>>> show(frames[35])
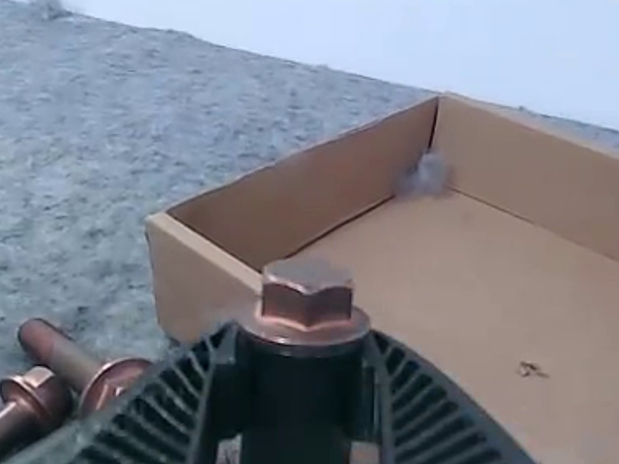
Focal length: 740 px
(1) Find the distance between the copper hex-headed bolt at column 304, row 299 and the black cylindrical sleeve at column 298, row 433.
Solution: 22 millimetres
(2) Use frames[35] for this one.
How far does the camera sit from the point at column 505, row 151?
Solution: 318 millimetres
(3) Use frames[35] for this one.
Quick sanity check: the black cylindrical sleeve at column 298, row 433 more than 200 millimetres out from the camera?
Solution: no
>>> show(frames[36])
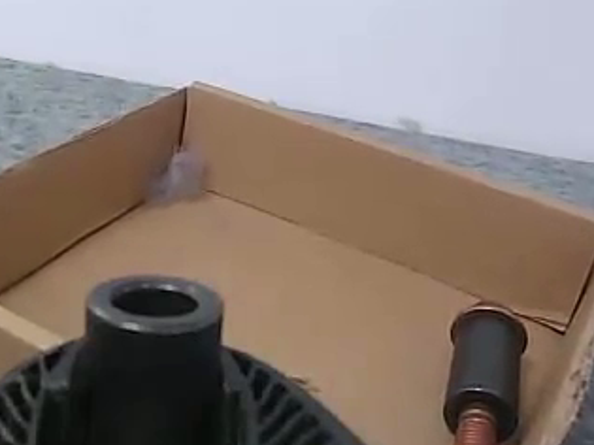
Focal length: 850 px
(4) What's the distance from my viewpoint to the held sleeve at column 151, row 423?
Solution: 113 millimetres
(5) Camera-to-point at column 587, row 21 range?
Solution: 401 millimetres
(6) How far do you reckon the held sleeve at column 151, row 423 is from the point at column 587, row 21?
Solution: 345 millimetres
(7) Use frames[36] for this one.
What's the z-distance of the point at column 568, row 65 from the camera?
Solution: 412 millimetres
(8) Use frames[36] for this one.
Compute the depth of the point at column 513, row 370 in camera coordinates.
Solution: 224 millimetres
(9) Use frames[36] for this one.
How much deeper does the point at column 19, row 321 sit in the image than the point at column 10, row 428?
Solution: 74 millimetres
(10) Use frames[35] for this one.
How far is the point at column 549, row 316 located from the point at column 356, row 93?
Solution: 206 millimetres
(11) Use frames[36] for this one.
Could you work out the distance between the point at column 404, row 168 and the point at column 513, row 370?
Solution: 76 millimetres
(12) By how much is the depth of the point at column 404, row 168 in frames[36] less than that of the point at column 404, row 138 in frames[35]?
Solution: 50 millimetres
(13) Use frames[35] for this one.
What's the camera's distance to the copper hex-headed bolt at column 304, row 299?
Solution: 117 millimetres
